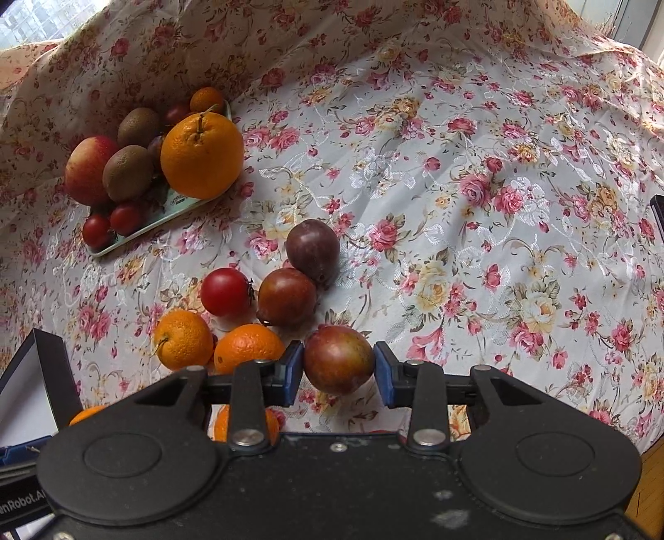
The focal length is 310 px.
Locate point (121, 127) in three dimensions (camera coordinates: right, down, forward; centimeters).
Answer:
(-22.2, -14.7, 22.9)

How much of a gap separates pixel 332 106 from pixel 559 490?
0.993ft

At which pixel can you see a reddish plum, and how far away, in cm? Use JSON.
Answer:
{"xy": [338, 359], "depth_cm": 11.8}

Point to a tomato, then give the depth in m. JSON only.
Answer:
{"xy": [226, 291], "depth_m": 0.184}

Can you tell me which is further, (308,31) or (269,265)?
(308,31)

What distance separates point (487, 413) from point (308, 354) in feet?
0.26

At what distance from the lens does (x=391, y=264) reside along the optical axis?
20.2 cm

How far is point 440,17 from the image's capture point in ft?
0.78

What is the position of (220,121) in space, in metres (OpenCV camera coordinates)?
(-0.083, -0.104, 0.184)

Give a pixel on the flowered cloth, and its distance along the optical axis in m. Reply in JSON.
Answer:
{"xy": [477, 208], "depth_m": 0.208}

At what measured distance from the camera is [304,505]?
40mm

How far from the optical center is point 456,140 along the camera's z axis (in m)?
0.23

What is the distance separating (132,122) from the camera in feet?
0.75

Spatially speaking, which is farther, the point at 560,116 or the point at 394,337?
the point at 560,116

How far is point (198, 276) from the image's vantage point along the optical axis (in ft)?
0.71

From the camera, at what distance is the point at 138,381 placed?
0.19 m

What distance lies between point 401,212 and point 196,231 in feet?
0.53

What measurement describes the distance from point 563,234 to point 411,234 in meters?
0.12

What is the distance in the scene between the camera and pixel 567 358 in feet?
0.54
